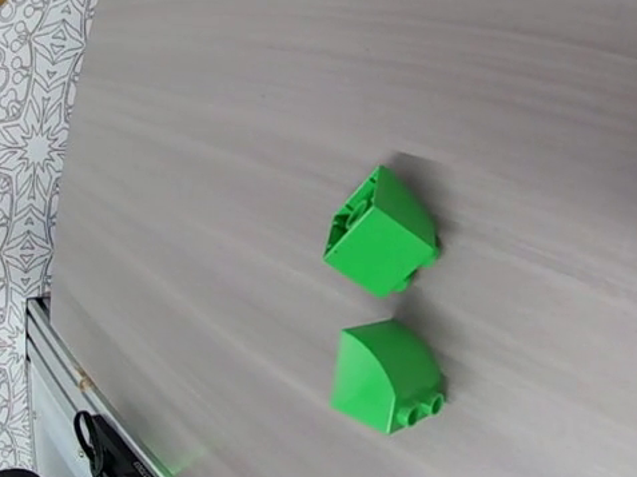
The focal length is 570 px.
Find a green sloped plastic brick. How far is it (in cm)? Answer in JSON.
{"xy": [382, 229], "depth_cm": 19.7}
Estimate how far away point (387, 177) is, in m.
0.21
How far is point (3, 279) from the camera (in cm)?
50.3
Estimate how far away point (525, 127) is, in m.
0.19
